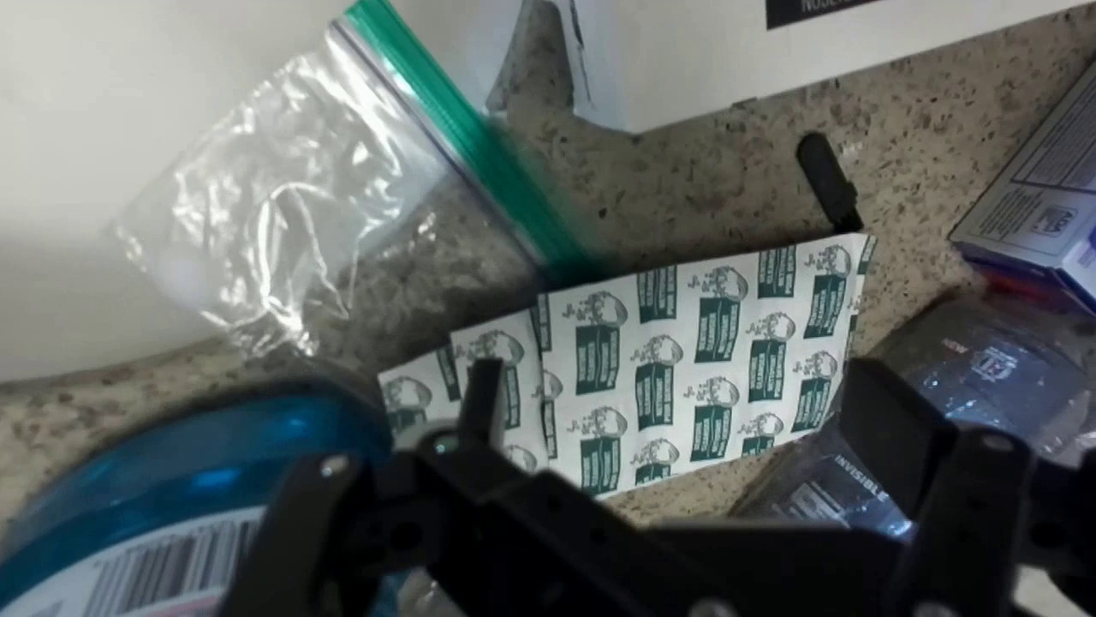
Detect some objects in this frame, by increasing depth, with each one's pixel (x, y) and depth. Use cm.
blue plastic container: [159, 523], 15.5 cm
white cardboard box: [637, 65], 15.6 cm
clear plastic zip bag: [354, 212], 18.8 cm
white green bandage packet: [427, 387], 20.8 cm
white green bandage packet: [651, 376], 23.3 cm
white cardboard box: [1032, 231], 23.4 cm
small black plastic object: [837, 197], 23.8 cm
clear plastic package: [1014, 367], 23.8 cm

